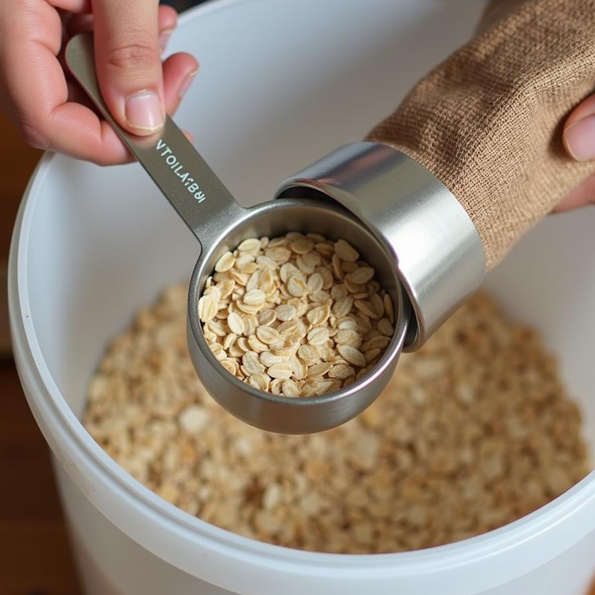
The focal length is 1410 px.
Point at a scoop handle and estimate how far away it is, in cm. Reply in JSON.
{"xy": [166, 159], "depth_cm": 47.4}
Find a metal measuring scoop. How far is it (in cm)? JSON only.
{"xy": [223, 238], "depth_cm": 47.3}
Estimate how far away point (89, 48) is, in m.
0.479
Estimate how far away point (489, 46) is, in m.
0.489
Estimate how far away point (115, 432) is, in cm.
57.0
